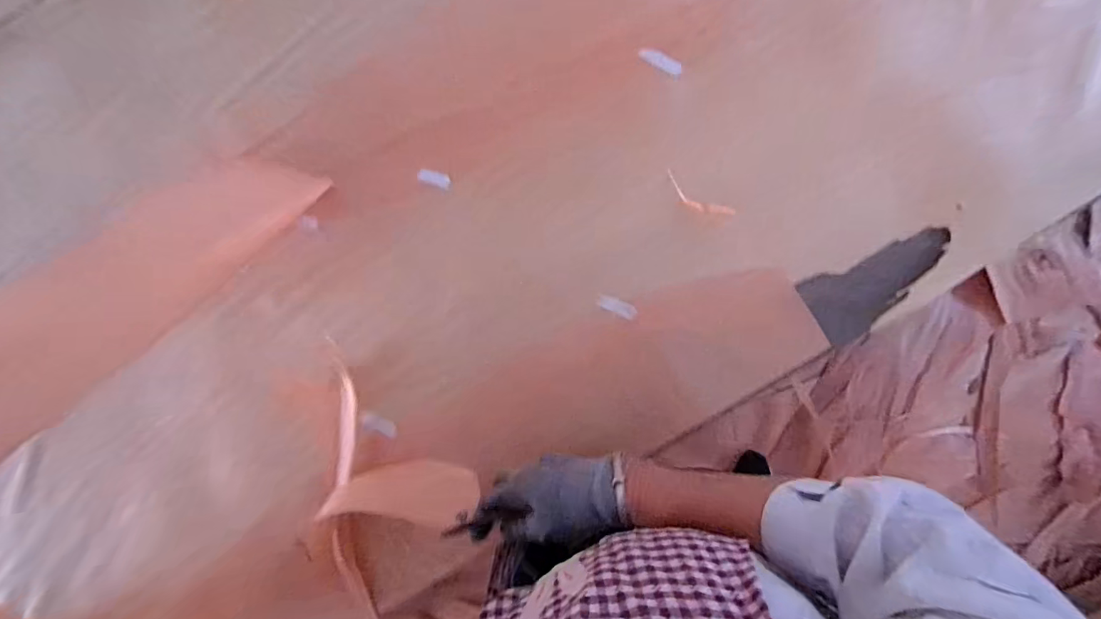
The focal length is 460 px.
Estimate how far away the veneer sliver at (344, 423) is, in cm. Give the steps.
Opposite edges: (333, 340), (340, 489)
Physical span ≈ 16.0 cm
Span in pixels = √((340 − 333)² + (489 − 340)²) = 149 px
Depth = focal length × physical span / span in pixels = 460 × 16.0 / 149 = 49.4 cm
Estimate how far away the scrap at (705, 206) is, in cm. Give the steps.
Opposite edges: (666, 172), (735, 214)
Physical span ≈ 8.5 cm
Span in pixels = √((735 − 666)² + (214 − 172)²) = 81 px
Depth = focal length × physical span / span in pixels = 460 × 8.5 / 81 = 48.3 cm
